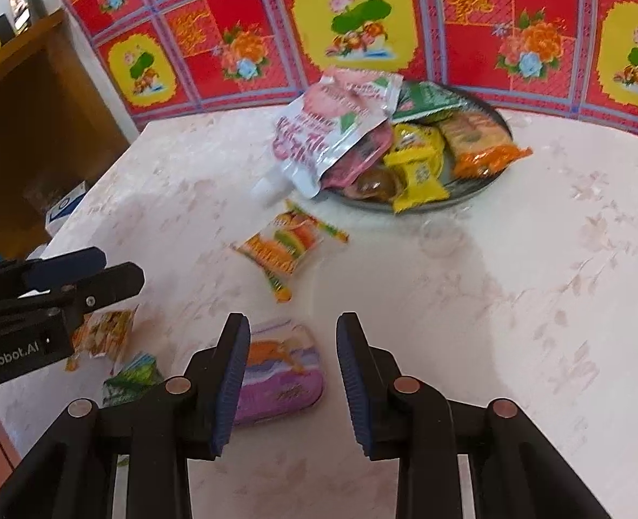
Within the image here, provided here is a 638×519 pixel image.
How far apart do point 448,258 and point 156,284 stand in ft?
0.635

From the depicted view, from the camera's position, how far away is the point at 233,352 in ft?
0.311

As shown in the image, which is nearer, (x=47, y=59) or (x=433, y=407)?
(x=433, y=407)

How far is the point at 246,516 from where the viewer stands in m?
0.119

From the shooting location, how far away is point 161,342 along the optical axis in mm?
186

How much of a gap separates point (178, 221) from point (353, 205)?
0.463ft

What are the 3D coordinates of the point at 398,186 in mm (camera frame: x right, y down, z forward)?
(47, -42, 187)

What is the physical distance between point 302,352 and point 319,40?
0.924ft

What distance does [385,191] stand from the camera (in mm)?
190

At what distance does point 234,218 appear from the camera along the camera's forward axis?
23.8cm

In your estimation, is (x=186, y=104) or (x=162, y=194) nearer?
(x=162, y=194)

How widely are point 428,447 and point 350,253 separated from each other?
14.6 cm

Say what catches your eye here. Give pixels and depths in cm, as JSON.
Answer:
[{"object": "orange biscuit packet", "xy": [478, 139], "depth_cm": 17.9}, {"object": "green packet", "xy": [424, 98], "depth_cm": 22.0}, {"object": "round dark plate", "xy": [472, 187], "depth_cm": 18.5}, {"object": "wooden shelf", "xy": [23, 101], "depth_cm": 35.1}, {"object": "purple snack box", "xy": [278, 382], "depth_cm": 14.2}]

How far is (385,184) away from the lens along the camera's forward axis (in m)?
0.193

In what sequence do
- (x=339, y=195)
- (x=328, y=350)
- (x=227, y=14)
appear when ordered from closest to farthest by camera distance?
(x=328, y=350)
(x=339, y=195)
(x=227, y=14)

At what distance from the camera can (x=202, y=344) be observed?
18.1cm

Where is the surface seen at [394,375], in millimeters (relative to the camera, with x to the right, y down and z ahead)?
(21, 33, 88)

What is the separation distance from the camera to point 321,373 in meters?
0.145
